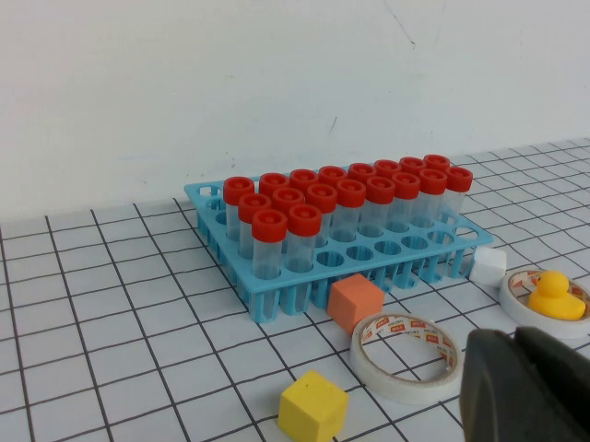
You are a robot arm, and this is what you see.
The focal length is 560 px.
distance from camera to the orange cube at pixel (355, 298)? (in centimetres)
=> 49.2 centimetres
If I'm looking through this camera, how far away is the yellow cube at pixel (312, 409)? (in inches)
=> 15.0 inches
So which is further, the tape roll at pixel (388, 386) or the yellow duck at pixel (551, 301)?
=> the yellow duck
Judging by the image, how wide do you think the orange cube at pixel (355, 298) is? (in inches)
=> 1.9 inches
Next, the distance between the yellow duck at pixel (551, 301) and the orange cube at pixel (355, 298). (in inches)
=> 7.6 inches
